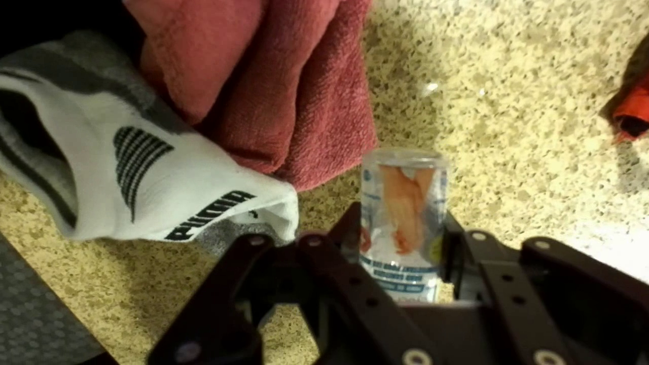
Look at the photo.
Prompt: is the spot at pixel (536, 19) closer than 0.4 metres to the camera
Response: Yes

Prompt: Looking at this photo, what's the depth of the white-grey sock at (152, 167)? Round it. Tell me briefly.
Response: From the lens, the white-grey sock at (152, 167) is about 0.15 metres away.

